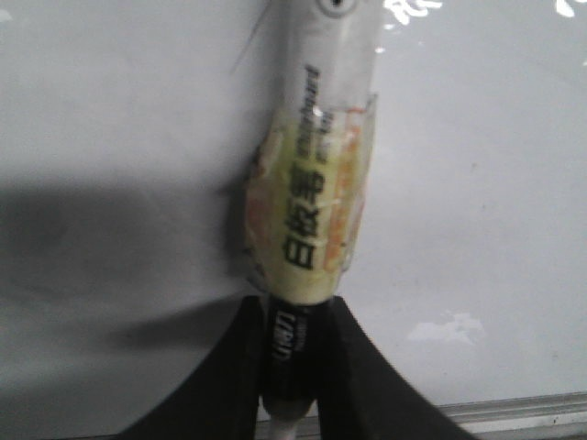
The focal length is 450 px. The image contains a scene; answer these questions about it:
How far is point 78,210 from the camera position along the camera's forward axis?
0.11 metres

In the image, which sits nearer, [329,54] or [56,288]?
[329,54]

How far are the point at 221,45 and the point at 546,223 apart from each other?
97 mm

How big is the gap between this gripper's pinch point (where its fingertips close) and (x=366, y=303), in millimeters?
27

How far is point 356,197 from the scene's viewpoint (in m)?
0.08

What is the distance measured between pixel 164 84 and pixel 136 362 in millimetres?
83

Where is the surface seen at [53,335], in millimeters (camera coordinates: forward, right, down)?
(124, -65, 36)

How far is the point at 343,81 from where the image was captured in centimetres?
7.4

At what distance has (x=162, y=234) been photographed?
0.11 meters

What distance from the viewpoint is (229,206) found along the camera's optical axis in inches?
4.37

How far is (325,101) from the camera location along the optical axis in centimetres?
7.4

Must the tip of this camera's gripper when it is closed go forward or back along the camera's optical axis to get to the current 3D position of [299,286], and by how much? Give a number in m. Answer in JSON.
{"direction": "back", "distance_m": 0.029}

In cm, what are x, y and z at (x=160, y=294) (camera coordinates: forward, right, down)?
(12.2, -3.6, 2.5)

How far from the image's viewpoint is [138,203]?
0.11 meters

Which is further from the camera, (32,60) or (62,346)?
(62,346)

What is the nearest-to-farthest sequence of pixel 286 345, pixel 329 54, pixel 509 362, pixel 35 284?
pixel 329 54 → pixel 286 345 → pixel 35 284 → pixel 509 362

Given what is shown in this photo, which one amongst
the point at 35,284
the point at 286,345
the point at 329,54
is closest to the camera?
the point at 329,54

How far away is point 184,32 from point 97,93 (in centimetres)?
2.2

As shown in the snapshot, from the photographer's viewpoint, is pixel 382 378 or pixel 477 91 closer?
pixel 382 378

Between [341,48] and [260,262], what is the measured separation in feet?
0.15

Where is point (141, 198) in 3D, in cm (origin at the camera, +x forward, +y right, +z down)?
(10.7, -3.6, -0.1)

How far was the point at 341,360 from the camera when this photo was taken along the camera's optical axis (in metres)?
0.08

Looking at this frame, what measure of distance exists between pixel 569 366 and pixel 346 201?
130 millimetres

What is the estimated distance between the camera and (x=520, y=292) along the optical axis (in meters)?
0.14

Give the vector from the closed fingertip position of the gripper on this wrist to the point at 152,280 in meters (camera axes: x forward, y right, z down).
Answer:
(0.003, -0.037, -0.012)

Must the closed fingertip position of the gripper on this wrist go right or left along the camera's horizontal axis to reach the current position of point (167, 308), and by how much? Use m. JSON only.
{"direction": "left", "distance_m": 0.034}

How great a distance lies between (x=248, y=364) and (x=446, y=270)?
0.234 feet
